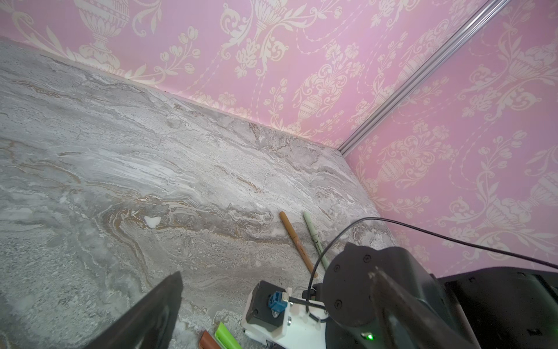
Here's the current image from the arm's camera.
Work out which of point (442, 76) and point (248, 263) is closer to the camera.

point (248, 263)

Which is closest to the camera between point (63, 58) and point (384, 112)?

point (63, 58)

does point (397, 129) sit further than 410 millimetres away from the lens

yep

point (64, 144) further from lens than point (202, 60)

nope

Work out how far point (397, 129) is from point (202, 60).

around 732 millimetres

